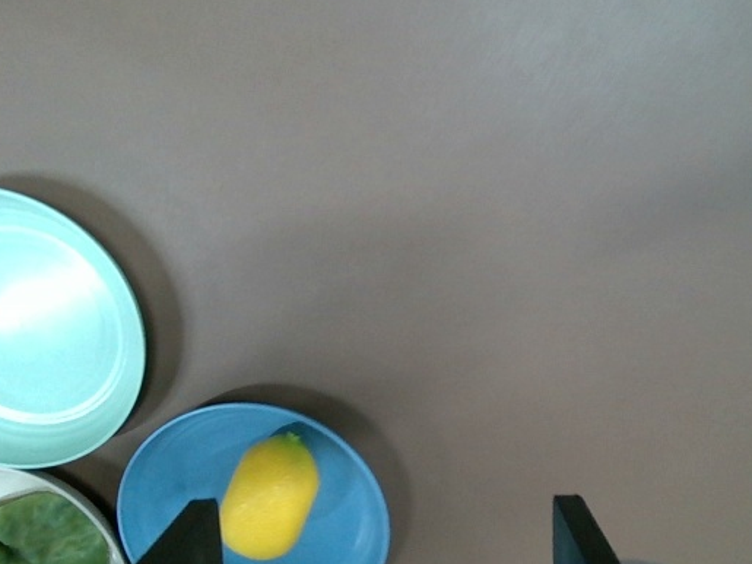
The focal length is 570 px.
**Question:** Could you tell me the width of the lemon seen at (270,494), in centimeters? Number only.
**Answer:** 5.7

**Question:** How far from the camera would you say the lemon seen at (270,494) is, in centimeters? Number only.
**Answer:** 36.9

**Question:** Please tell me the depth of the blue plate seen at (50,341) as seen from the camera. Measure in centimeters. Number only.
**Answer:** 39.3

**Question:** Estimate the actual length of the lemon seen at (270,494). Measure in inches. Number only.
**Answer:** 3.3

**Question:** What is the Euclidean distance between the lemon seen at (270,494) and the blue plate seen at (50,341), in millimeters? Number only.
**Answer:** 191

